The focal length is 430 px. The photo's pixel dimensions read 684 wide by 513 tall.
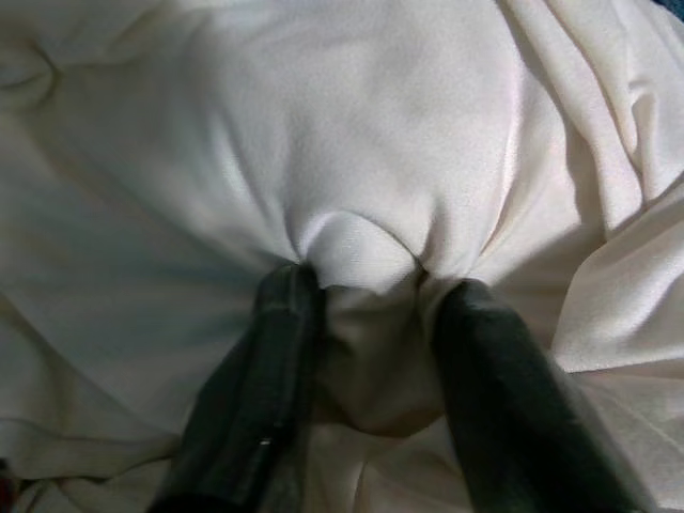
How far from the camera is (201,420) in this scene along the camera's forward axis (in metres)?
0.061

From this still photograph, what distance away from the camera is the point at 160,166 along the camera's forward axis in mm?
84

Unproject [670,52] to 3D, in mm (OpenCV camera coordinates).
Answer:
(76, -45, 97)

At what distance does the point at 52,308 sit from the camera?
0.329ft

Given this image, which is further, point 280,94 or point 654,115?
point 654,115

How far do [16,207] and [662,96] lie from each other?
147mm

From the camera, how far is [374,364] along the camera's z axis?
0.297 ft

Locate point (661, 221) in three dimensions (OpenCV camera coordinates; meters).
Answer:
(0.074, -0.007, 0.097)

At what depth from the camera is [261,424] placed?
2.31 inches

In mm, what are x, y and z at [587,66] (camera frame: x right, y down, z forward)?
(53, -40, 91)

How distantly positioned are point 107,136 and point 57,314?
0.045 metres

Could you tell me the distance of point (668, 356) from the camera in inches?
3.40

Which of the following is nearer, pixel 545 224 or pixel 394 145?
pixel 394 145

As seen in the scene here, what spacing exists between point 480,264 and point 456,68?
4.2cm

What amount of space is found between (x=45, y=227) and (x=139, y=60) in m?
0.045

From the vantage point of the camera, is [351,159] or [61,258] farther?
[61,258]

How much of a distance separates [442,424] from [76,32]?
0.104 metres

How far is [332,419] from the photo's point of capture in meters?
0.093

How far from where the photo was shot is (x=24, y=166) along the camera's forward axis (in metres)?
0.092

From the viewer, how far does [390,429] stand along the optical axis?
91 mm

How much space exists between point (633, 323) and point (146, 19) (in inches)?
4.41
